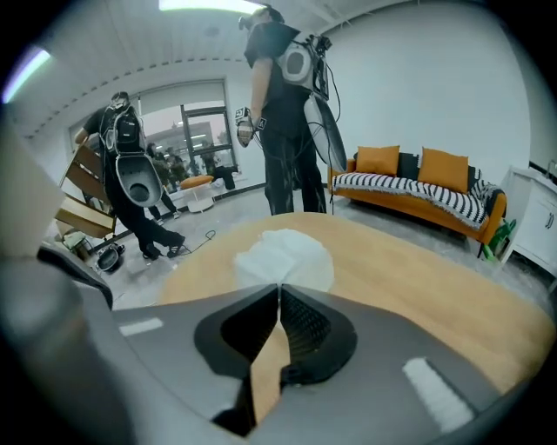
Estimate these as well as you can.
nearer to lens (pixel (295, 107) / pixel (250, 164)): pixel (295, 107)
depth to pixel (231, 129) (m): 2.34
pixel (185, 146) range from camera (m): 2.09
nearer item, pixel (289, 159) vs pixel (337, 193): pixel (289, 159)
pixel (178, 189) z-depth (m): 2.25
dist pixel (337, 193) to pixel (178, 189) (m): 2.81
